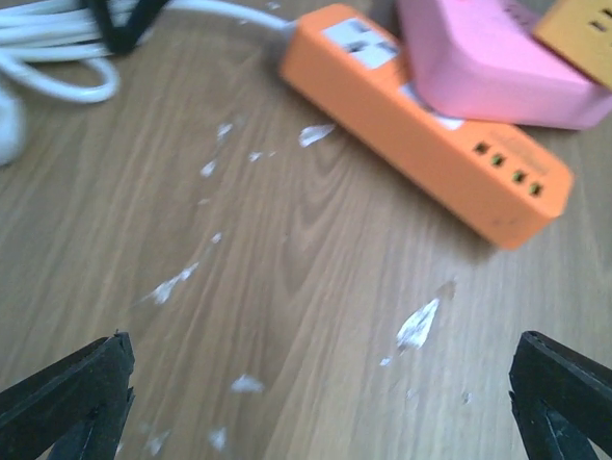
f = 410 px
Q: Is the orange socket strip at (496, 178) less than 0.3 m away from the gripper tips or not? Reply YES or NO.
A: YES
